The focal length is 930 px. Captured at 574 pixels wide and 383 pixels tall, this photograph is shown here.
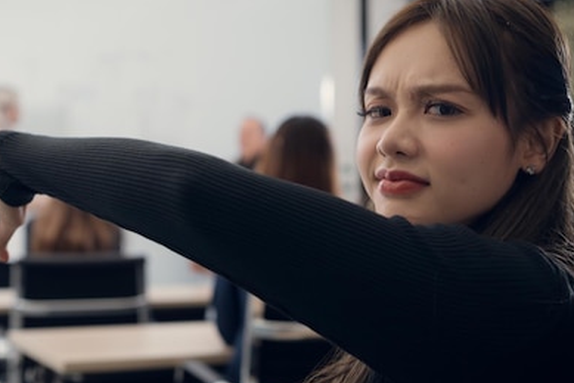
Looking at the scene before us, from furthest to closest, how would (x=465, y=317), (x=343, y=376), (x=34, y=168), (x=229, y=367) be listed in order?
(x=229, y=367) > (x=343, y=376) > (x=34, y=168) > (x=465, y=317)

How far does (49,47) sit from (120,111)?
58 cm

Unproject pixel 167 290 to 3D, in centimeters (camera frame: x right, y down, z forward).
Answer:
(-54, 45, 413)

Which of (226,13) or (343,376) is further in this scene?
(226,13)

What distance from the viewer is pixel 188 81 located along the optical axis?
599 centimetres

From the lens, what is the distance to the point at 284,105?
639cm

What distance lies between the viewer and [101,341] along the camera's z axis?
2.72 meters

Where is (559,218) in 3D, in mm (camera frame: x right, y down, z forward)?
(265, 27, 924)

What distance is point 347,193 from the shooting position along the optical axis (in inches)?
261

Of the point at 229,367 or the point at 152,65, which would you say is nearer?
the point at 229,367

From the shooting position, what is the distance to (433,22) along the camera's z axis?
91cm

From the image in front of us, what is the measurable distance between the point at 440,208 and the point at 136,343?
6.41 ft

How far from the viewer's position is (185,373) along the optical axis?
258 centimetres

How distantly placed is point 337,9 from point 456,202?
19.1 feet

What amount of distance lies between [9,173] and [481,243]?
45 centimetres

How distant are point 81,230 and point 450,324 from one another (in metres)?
3.15

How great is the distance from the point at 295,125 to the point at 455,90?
6.00 feet

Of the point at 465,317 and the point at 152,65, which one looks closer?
the point at 465,317

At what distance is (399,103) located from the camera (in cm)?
89

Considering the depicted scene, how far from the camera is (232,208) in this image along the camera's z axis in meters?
0.66

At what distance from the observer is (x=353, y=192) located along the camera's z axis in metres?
6.59

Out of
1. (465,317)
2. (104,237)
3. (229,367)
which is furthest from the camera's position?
(104,237)

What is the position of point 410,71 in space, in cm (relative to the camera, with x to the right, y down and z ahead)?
(12, -11, 89)
